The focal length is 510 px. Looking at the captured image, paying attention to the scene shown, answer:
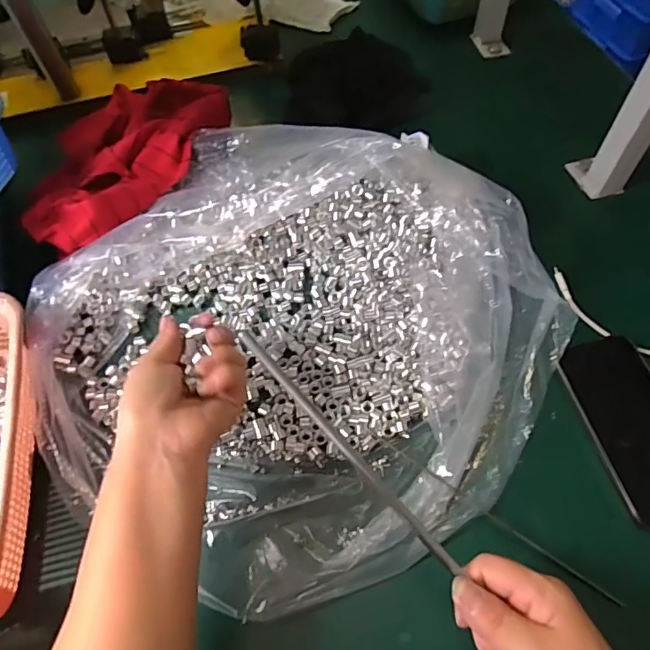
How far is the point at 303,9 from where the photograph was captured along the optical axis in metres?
0.78

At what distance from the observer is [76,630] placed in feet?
0.94

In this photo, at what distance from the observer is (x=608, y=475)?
1.378 feet

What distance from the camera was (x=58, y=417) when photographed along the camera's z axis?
0.44 metres

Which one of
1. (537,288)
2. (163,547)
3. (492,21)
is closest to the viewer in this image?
(163,547)

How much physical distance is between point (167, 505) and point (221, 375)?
0.10m

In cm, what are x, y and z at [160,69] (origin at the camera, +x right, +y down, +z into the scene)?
(-22.9, -35.5, 70.6)

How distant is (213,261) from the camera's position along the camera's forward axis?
1.774 feet

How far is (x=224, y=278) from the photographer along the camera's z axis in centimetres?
53.5

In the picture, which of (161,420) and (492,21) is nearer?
(161,420)

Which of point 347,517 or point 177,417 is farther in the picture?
point 347,517

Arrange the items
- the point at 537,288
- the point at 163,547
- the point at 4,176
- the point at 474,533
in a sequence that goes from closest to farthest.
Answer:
the point at 163,547
the point at 474,533
the point at 537,288
the point at 4,176

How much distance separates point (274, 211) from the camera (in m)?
0.55

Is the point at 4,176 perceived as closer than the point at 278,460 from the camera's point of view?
No

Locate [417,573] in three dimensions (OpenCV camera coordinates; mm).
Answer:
(72, 194, 396)

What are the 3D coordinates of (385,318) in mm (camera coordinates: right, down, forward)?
(58, -6, 490)

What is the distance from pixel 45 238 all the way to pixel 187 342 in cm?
23.0

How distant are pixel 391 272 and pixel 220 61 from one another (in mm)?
426

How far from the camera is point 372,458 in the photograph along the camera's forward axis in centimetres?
43.1

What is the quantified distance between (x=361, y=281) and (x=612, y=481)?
0.917 ft

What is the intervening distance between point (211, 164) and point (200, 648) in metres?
0.47

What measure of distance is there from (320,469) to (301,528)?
0.160 feet

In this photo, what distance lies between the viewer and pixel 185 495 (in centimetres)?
32.7
